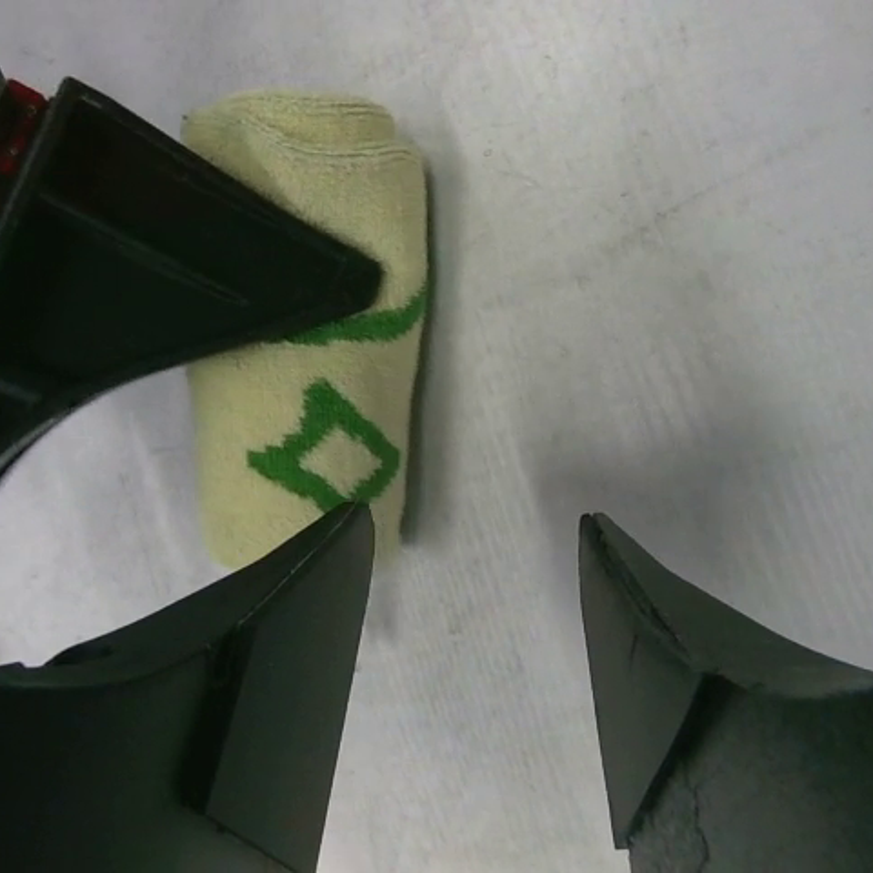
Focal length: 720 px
The cloth at (304, 417) is to the right of the end effector, true?
nope
After a 0.8in push forward along its pointing axis, is the end effector still shy of the cloth at (304, 417)?
yep
